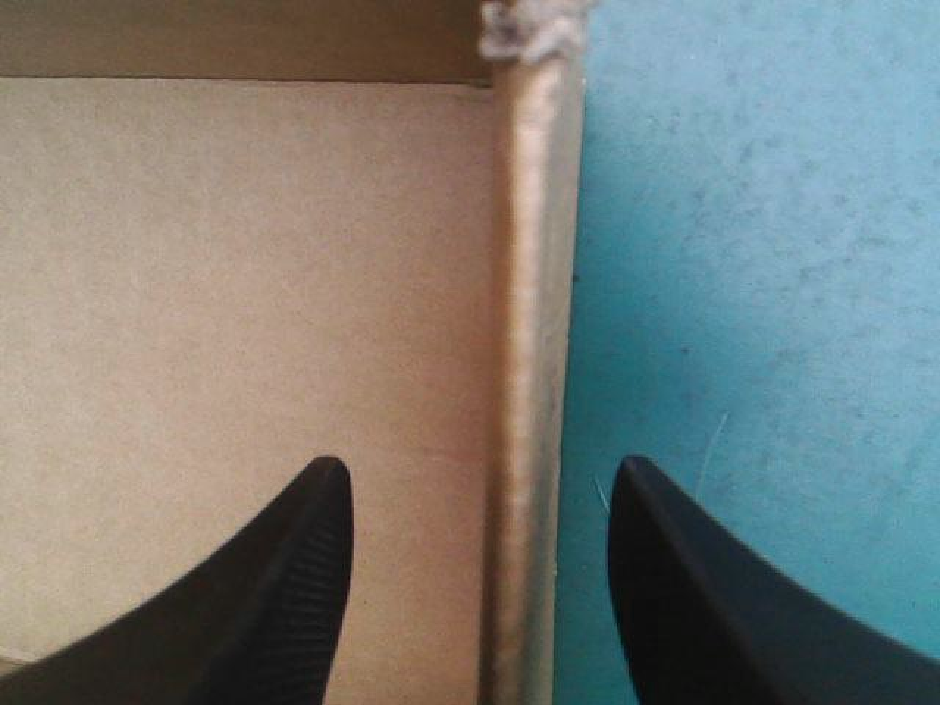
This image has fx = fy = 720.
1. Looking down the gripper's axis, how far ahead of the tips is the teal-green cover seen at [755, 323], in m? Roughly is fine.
approx. 0.05 m
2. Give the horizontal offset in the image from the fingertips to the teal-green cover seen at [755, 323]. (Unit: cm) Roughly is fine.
right by 6 cm
